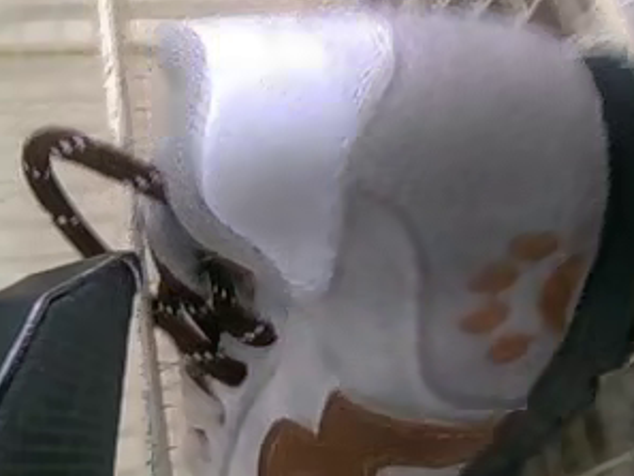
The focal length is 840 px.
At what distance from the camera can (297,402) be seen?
11.3 centimetres

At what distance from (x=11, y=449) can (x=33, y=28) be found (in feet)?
0.99

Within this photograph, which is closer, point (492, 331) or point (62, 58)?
point (492, 331)

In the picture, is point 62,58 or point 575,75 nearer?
point 575,75

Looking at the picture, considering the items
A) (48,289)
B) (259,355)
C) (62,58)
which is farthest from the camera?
(62,58)

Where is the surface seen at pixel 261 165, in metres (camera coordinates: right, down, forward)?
(-0.006, -0.008, 0.087)

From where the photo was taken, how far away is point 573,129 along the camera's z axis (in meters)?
0.10

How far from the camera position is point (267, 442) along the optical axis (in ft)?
0.40

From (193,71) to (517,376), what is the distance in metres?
0.06

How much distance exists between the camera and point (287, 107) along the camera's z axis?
0.280ft

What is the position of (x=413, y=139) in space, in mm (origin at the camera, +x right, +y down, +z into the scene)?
(11, -11, 91)

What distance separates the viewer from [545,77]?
0.10m

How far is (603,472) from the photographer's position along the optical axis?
15.8 centimetres

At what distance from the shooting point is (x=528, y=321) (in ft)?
0.34

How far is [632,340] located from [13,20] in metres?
0.30

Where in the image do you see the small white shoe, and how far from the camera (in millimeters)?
(378,282), 96 millimeters

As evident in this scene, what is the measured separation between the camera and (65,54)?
339 millimetres

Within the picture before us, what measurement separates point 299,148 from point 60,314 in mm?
29
